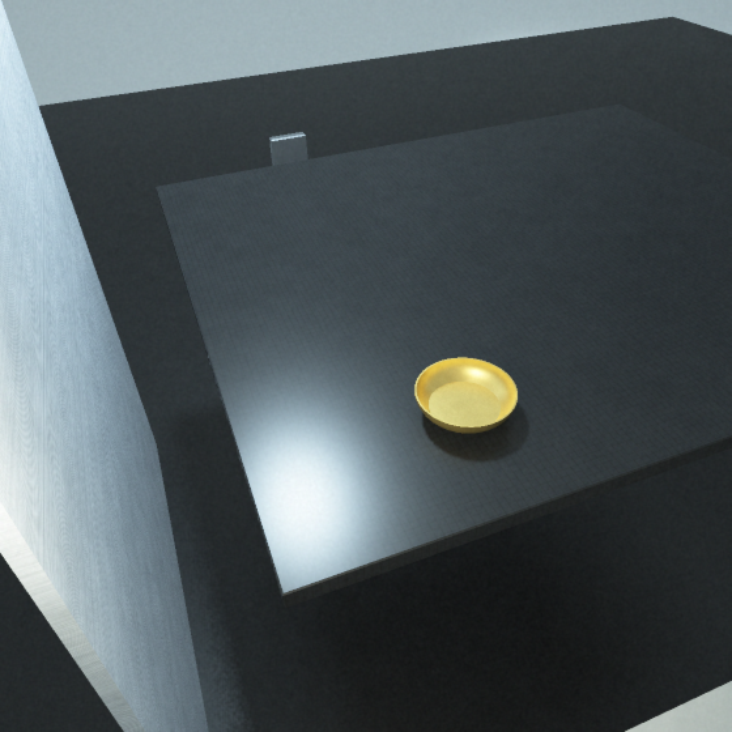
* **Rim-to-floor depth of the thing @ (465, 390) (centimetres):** 2.9
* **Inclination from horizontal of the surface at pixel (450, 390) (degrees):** 1
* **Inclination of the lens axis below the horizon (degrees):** 41
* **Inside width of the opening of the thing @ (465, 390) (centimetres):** 13.8
